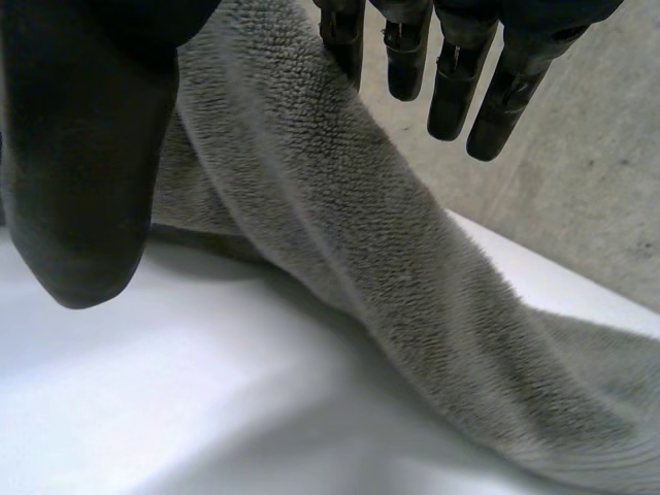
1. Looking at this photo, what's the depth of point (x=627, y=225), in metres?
0.560
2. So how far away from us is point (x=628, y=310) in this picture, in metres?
0.533
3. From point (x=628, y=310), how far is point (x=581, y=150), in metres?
0.233
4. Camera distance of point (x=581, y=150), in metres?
0.584
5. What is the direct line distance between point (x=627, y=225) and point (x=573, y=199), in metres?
0.076
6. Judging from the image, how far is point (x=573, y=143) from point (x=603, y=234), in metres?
0.139
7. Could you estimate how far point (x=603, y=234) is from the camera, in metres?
0.580
